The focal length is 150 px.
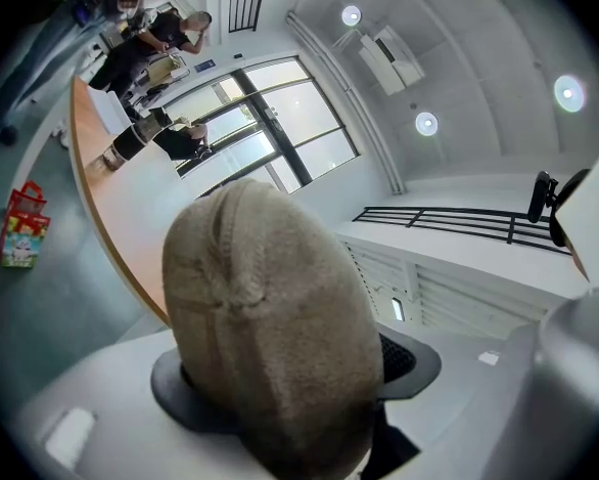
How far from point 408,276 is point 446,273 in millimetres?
637

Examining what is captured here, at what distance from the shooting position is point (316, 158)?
3513 mm

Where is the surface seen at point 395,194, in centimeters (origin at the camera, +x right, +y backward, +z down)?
(267.7, -381.5, -127.6)

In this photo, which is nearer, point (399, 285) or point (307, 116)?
point (399, 285)

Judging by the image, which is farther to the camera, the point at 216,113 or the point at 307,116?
the point at 307,116

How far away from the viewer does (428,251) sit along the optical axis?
1527mm

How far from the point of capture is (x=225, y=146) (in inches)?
112.34

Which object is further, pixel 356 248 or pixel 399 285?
pixel 356 248

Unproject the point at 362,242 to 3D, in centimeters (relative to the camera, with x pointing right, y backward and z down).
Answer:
(111.4, -260.6, 3.5)

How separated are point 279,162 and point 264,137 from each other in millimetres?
675

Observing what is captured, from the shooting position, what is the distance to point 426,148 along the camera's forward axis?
3.048 m

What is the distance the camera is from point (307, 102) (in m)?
3.189

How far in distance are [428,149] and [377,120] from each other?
159.9 cm

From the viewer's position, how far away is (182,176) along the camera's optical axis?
2681 millimetres

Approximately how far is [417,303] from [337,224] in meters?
2.348

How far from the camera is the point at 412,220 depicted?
2297 mm

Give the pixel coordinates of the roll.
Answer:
(273, 342)

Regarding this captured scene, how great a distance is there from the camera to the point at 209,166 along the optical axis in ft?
9.390
